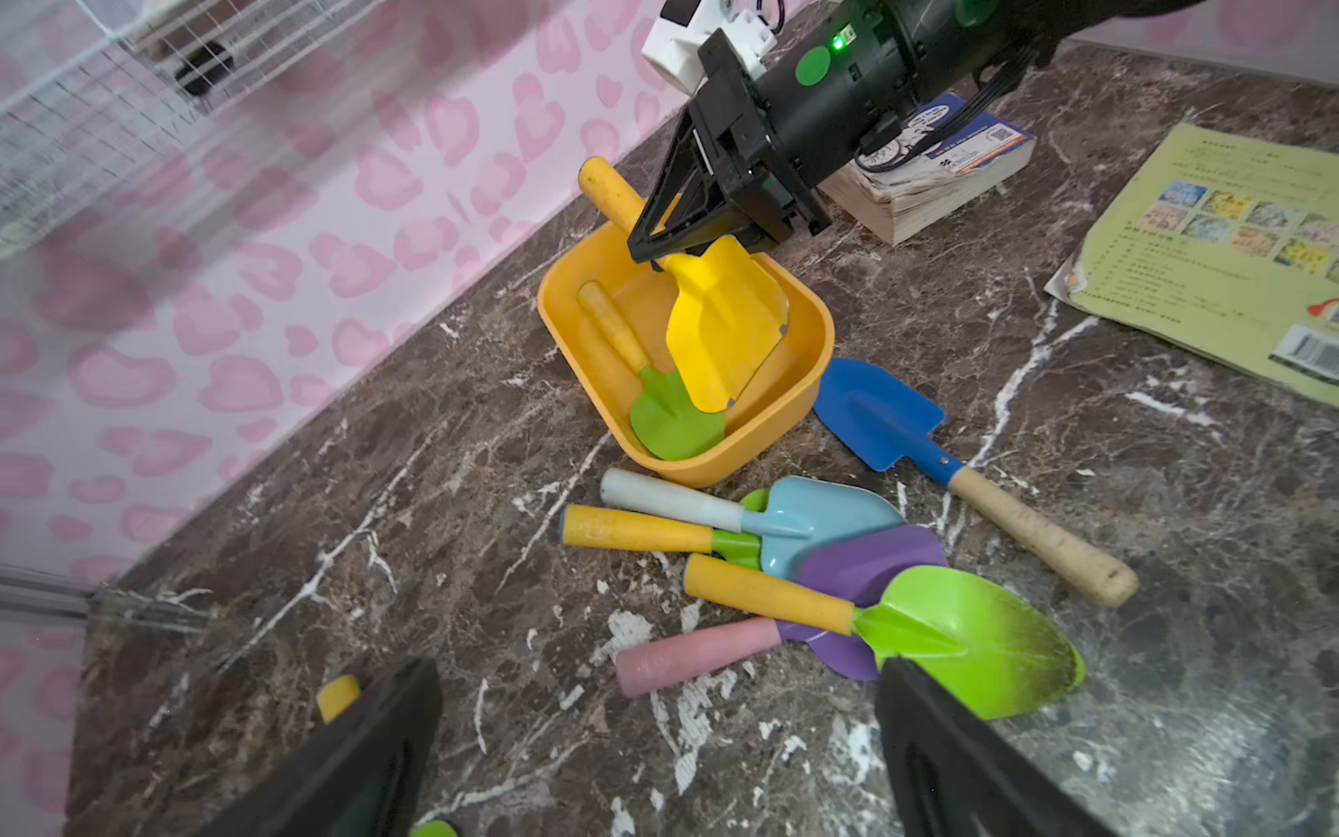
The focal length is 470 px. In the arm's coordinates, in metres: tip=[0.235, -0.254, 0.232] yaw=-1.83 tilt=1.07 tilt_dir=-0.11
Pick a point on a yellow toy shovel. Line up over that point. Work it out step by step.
Yellow toy shovel: pixel (732, 306)
Spot straight below the gripper: (754, 724)
Error right in the image ≈ 0.021 m (as if seen from straight overhead; perspective puts the point's pixel left of the landing spot)
Error up in the image ≈ 0.194 m
Image right, in the arm's axes = (cos(yaw), sin(yaw)) = (cos(-1.83), sin(-1.83)) = (-0.256, -0.967)
Image up, in the arm's axes = (-sin(yaw), cos(yaw)) = (0.967, -0.256)
Move = error right · image right + error up · image up = 0.021 · (-0.256, -0.967) + 0.194 · (0.967, -0.256) = (0.182, -0.070) m
New position = tip + move = (0.235, -0.254) + (0.182, -0.070) = (0.417, -0.324) m
Distance to move = √(0.182² + (-0.070)²) = 0.195 m
Already lined up (within 0.02 m)? 0.195 ≥ 0.02, so no
